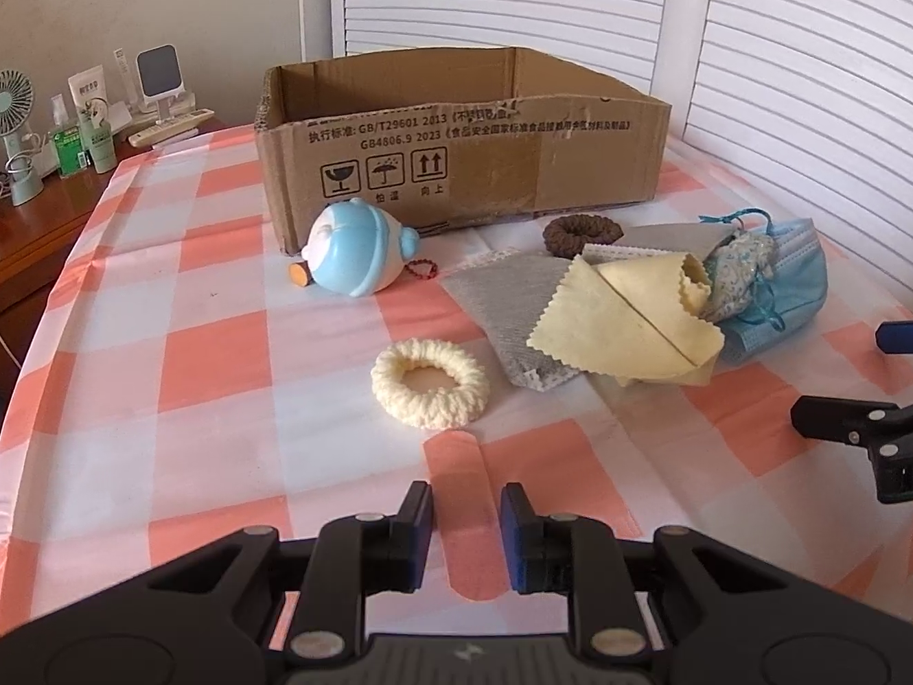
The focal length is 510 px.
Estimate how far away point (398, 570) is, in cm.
10.1
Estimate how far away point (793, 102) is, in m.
0.384
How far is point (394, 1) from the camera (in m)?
0.737
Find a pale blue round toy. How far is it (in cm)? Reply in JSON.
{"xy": [354, 252], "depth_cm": 22.3}
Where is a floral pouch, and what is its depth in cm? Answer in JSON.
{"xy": [738, 273], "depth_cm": 21.3}
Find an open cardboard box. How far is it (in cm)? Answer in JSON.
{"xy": [474, 146], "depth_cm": 26.3}
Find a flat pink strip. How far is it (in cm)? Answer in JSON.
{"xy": [460, 482], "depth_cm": 17.6}
